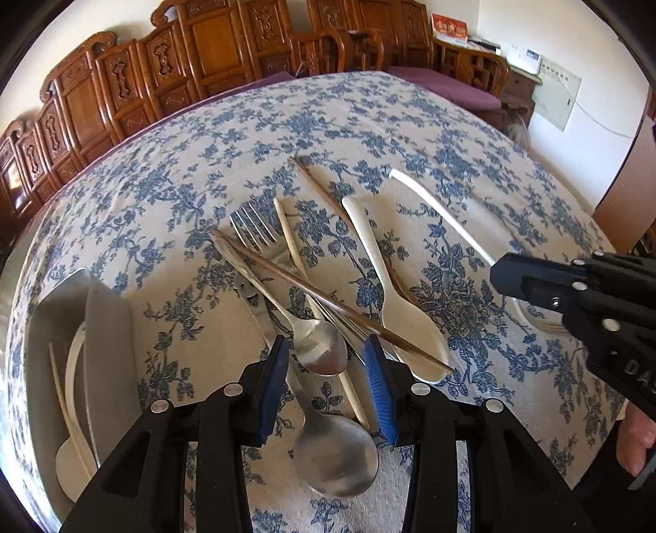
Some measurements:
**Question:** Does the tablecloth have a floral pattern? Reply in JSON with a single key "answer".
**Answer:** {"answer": "yes"}

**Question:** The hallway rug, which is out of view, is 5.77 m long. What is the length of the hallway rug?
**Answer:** 5.77 m

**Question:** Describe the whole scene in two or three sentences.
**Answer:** A pile of metal and white spoons, a fork and chopsticks lies on a table covered with a blue and white floral cloth, with a grey container holding more utensils on the left. Black gripper jaws with blue parts reach in from the bottom, and another black gripper comes in from the right. Carved wooden seating with purple cushions stands behind the table.

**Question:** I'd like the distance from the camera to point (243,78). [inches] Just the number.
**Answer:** 32.2

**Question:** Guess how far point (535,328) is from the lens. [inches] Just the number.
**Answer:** 5.6

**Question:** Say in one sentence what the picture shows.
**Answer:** The picture shows black robotic grippers over a table where spoons, a fork and chopsticks are piled next to a grey container.

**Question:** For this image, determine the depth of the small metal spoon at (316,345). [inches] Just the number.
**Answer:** 5.1

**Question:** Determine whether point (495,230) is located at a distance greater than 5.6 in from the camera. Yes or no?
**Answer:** Yes.

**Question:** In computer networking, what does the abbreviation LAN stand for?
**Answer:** Local area network

